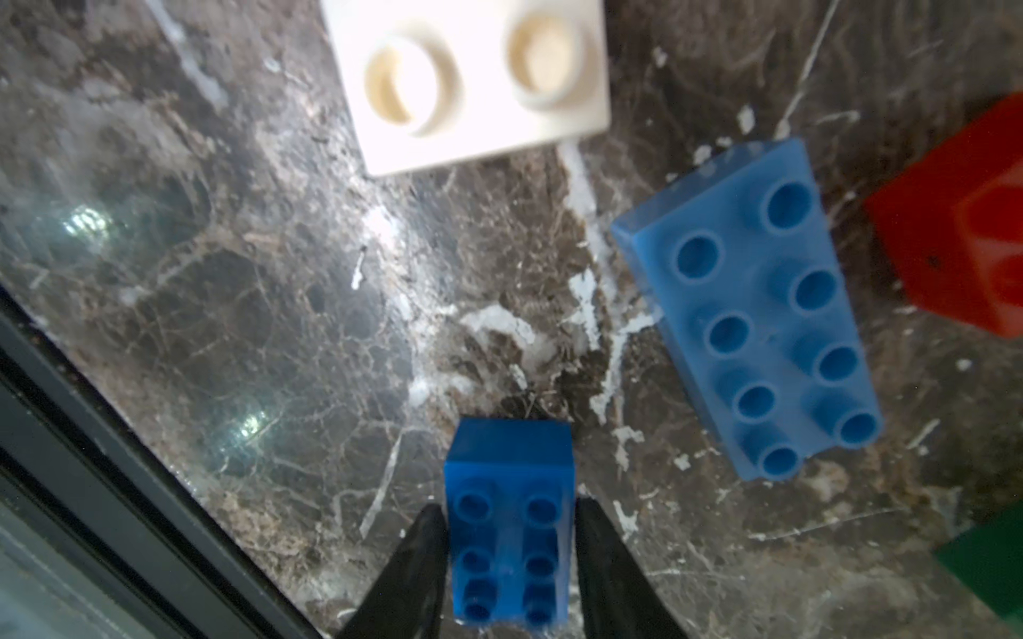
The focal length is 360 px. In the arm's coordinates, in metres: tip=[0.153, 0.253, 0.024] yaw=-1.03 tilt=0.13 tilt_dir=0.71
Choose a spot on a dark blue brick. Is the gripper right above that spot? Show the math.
Dark blue brick: pixel (510, 531)
Spot straight below the gripper: (512, 522)
Error right in the picture ≈ -0.002 m
Error up in the picture ≈ 0.003 m
Picture right, in the arm's axes = (cos(yaw), sin(yaw)) = (cos(-1.03), sin(-1.03)) = (0.515, -0.857)
Picture up, in the arm's axes = (-sin(yaw), cos(yaw)) = (0.857, 0.515)
Move = error right * picture right + error up * picture up = -0.002 * (0.515, -0.857) + 0.003 * (0.857, 0.515) = (0.002, 0.003) m
Goal = tip + move = (0.153, 0.253) + (0.002, 0.003) = (0.155, 0.256) m
Length of the move = sqrt(0.002^2 + 0.003^2) = 0.004 m
Lined up (within 0.02 m)? 0.004 < 0.02, so yes
